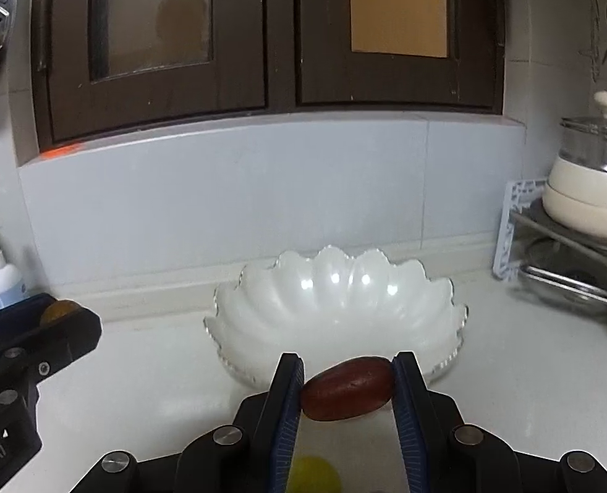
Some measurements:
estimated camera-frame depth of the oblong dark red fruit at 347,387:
0.11 metres
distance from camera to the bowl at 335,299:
0.51 metres
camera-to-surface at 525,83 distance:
0.51 metres
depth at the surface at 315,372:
0.40 metres
